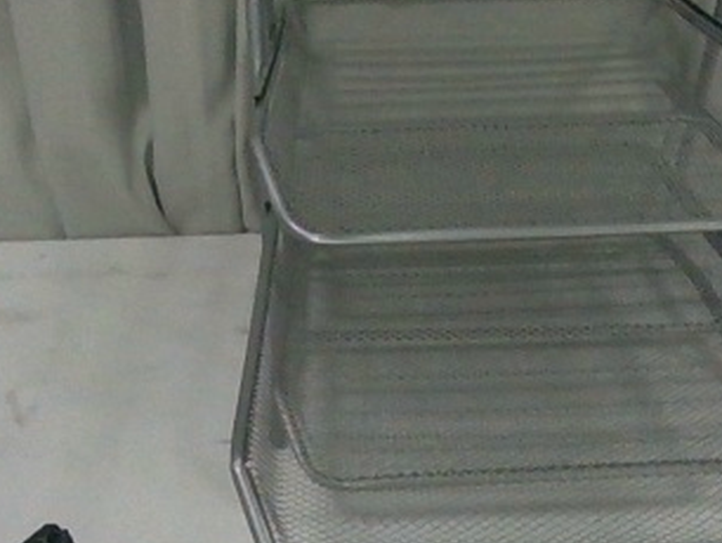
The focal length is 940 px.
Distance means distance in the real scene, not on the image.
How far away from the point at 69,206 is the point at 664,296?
44.9 centimetres

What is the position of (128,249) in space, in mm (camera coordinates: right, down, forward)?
(-183, -17, 740)

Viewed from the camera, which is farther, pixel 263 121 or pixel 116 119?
pixel 116 119

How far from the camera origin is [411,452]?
521 mm

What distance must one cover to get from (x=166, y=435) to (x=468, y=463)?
175 mm

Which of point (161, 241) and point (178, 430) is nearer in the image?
point (178, 430)

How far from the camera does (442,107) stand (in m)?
0.707

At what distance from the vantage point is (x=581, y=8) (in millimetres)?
674

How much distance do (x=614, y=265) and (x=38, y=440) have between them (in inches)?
16.49

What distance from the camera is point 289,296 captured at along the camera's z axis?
1.627 ft

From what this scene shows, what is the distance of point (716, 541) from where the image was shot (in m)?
0.327

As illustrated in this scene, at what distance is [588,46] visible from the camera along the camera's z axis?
0.687 meters

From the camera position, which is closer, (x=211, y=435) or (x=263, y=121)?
(x=263, y=121)

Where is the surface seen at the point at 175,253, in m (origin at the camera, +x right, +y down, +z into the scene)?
(-0.144, -0.013, 0.730)

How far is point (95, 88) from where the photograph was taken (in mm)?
677

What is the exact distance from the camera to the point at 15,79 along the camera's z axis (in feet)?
2.264

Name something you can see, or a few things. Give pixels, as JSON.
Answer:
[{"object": "rack", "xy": [536, 234]}]

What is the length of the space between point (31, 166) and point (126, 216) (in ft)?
0.263
